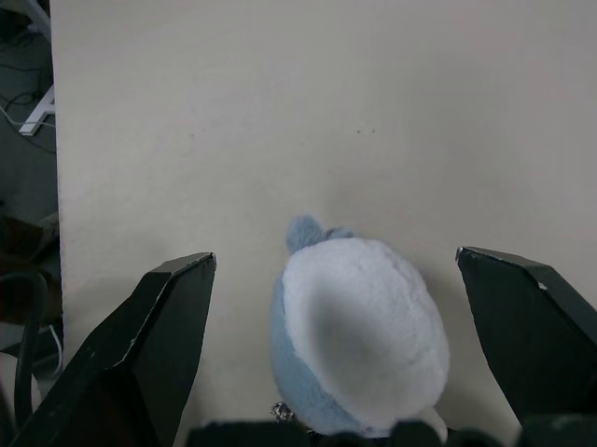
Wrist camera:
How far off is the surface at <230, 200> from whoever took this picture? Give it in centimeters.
21.7 cm
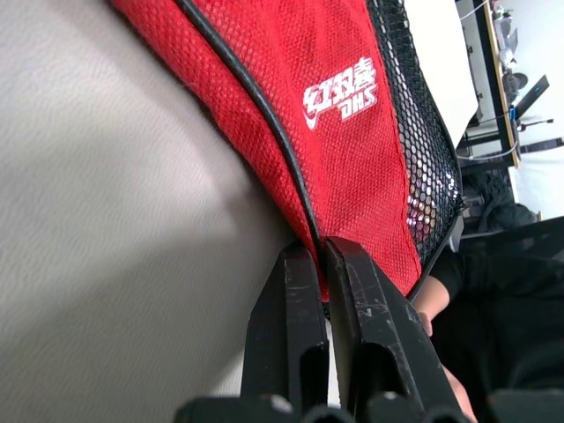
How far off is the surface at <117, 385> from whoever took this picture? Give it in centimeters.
7.1 cm
